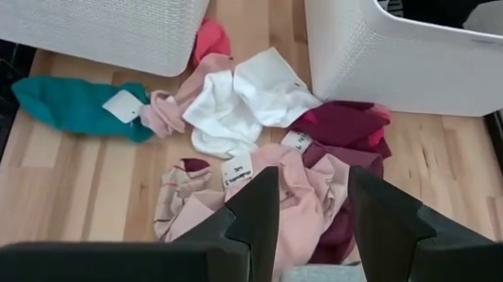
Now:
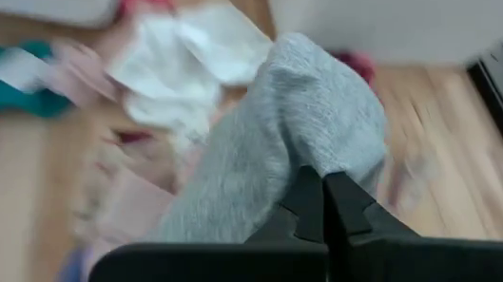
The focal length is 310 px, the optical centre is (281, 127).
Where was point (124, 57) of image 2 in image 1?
[194, 105]
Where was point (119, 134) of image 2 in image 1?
[184, 160]
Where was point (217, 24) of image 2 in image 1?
[263, 72]
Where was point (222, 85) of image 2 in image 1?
[263, 128]
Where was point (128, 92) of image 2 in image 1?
[194, 129]
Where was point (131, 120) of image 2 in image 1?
[194, 149]
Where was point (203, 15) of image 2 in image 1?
[253, 65]
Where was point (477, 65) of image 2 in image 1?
[492, 115]
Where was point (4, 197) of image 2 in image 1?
[112, 197]
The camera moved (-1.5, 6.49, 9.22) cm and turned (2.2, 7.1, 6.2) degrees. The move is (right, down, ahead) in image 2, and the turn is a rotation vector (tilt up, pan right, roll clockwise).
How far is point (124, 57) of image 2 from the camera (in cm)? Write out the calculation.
Match in image 1: (194, 105)
Lens distortion: small
Corrected for the turn = (194, 105) rotated by (-2.2, -7.1, -6.2) degrees = (150, 128)
Disparity in y = 128 - 57 = 71 px
Pixels from centre = 128 - 127 = 1 px
Depth = (focal length · move down - pixels from centre · move ahead) / disparity = (310 · 6.49 - 1 · 9.22) / 71 = (2011.9 - 9.22) / 71 = 2002.68 / 71 = 28.2 cm
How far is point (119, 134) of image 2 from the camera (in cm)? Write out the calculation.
Match in image 1: (184, 160)
Lens distortion: small
Corrected for the turn = (184, 160) rotated by (-2.2, -7.1, -6.2) degrees = (144, 187)
Disparity in y = 187 - 134 = 53 px
Pixels from centre = 187 - 127 = 60 px
Depth = (focal length · move down - pixels from centre · move ahead) / disparity = (310 · 6.49 - 60 · 9.22) / 53 = (2011.9 - 553.2) / 53 = 1458.7 / 53 = 27.5 cm
